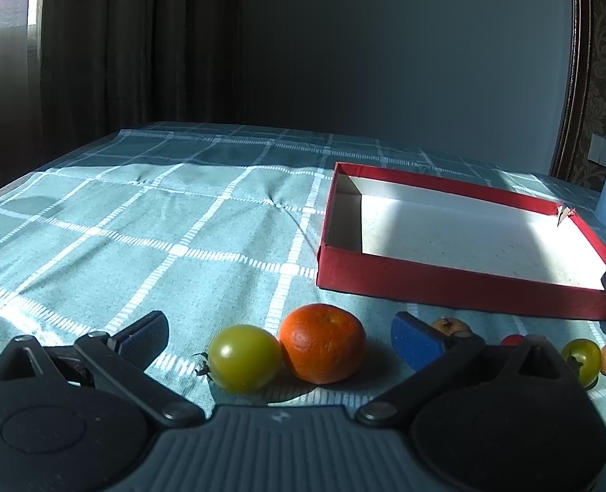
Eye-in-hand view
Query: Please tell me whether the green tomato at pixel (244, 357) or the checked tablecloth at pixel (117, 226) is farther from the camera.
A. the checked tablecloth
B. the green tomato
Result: A.
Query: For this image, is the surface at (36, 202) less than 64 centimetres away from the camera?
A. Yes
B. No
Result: A.
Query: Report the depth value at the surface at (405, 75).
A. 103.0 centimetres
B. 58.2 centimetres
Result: A.
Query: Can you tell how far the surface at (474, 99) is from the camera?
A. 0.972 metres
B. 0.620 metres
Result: A.
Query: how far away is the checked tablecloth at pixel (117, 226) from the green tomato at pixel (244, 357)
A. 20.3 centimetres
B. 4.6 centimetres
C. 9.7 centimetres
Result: A.
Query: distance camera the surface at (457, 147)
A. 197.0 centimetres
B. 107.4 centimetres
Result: B.
